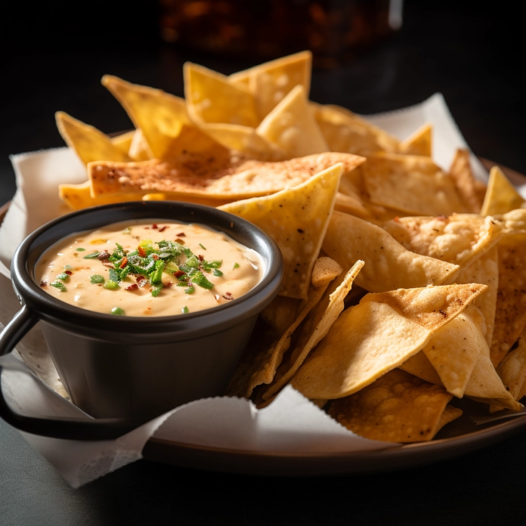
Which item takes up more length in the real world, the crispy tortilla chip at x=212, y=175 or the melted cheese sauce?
Physically, out of the melted cheese sauce and the crispy tortilla chip at x=212, y=175, the larger is the crispy tortilla chip.
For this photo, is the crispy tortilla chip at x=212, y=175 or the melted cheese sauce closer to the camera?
Weighing the crispy tortilla chip at x=212, y=175 against the melted cheese sauce for camera distance, the nearer is the melted cheese sauce.
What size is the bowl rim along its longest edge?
Judging from the image, the bowl rim is about 3.3 inches long.
